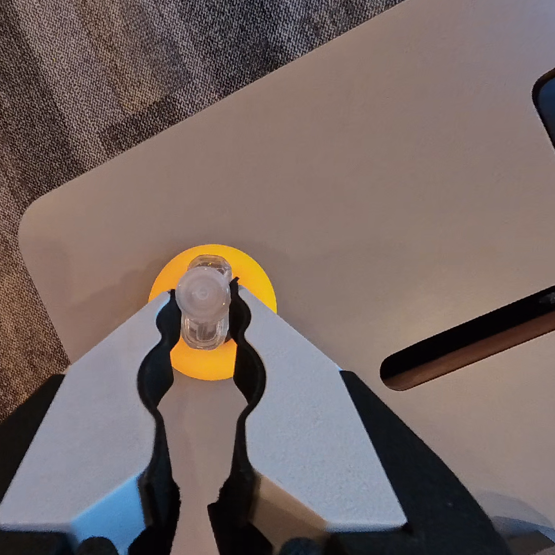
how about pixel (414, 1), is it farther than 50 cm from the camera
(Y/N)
N
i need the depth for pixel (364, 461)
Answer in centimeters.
7.3 cm
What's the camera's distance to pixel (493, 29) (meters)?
0.232 m
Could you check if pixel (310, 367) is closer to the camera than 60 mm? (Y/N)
N
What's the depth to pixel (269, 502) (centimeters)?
6.5 cm
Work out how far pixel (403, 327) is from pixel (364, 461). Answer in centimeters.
15.2 cm
